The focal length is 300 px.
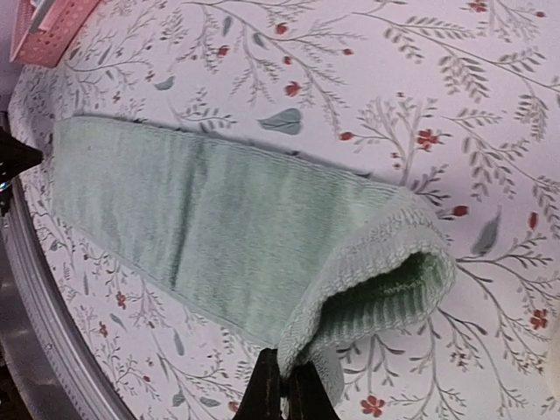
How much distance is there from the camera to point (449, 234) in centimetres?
15.7

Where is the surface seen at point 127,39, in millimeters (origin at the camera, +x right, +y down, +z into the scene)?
(-179, -196, 278)

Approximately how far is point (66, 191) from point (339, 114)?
32.7 centimetres

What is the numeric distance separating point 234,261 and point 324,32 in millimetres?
177

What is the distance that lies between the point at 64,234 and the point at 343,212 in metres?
0.35

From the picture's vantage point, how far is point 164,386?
0.796 feet

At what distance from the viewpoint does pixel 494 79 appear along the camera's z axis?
0.14 metres

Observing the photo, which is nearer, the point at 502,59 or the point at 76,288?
the point at 502,59

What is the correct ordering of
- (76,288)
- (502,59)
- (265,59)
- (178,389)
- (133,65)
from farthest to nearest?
(76,288)
(133,65)
(178,389)
(265,59)
(502,59)

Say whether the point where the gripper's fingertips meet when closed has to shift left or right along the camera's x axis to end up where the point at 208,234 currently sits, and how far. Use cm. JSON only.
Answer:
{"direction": "left", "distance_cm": 5.5}

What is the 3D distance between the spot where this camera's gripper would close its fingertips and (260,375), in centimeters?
2.1

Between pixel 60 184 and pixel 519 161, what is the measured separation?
460 mm

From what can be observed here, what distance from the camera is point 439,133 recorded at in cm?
15.9

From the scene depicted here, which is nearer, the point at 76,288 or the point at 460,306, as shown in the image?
the point at 460,306

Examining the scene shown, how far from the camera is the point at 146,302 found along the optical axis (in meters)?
0.25

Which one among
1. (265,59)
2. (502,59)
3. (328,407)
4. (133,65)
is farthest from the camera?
(133,65)

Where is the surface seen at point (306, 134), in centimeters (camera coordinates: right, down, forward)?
(1.7, -4.9, 19.3)

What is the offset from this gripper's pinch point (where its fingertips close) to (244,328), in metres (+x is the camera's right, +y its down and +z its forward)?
(-0.029, 0.037, 0.115)

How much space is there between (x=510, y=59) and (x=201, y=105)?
0.23 metres

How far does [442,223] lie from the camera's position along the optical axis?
159 mm

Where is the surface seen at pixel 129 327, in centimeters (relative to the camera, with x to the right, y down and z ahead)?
(-15.5, 12.2, 26.1)

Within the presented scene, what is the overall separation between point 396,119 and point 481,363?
0.17 metres

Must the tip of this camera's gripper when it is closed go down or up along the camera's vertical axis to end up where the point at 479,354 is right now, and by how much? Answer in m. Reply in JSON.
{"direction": "down", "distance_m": 0.041}

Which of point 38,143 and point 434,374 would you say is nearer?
point 434,374

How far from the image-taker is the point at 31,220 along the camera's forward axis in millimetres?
375

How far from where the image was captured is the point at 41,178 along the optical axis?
352mm

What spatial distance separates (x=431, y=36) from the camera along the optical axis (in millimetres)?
159
